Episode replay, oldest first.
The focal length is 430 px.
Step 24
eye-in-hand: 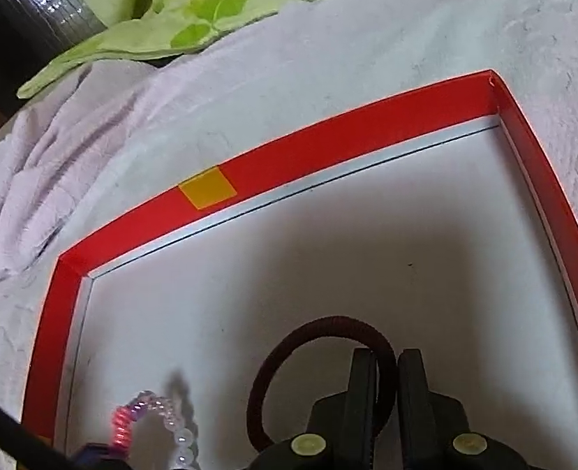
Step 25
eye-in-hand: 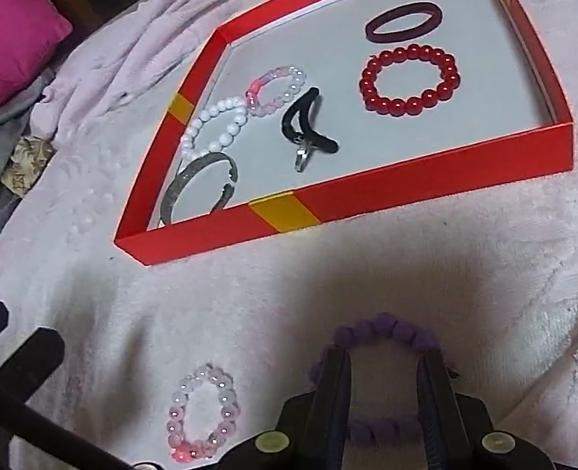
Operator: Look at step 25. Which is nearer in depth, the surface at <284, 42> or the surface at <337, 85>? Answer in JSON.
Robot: {"answer": "surface at <337, 85>"}
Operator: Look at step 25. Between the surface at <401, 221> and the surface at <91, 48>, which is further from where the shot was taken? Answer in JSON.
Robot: {"answer": "surface at <91, 48>"}
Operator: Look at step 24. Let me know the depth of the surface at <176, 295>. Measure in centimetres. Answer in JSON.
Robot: {"answer_cm": 20.3}
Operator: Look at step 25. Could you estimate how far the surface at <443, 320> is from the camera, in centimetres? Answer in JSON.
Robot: {"answer_cm": 15.6}
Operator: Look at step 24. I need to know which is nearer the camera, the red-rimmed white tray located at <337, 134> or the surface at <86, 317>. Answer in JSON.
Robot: {"answer": "red-rimmed white tray located at <337, 134>"}
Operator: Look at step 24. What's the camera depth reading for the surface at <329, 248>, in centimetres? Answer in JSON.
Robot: {"answer_cm": 16.8}
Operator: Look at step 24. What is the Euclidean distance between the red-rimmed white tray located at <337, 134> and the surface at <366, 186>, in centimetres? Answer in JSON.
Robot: {"answer_cm": 2.5}
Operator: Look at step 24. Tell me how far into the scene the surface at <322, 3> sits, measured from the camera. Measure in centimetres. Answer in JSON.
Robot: {"answer_cm": 33.2}
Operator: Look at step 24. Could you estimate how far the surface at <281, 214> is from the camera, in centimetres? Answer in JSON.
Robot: {"answer_cm": 19.1}
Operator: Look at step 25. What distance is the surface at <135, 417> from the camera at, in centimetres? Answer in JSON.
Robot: {"answer_cm": 22.2}
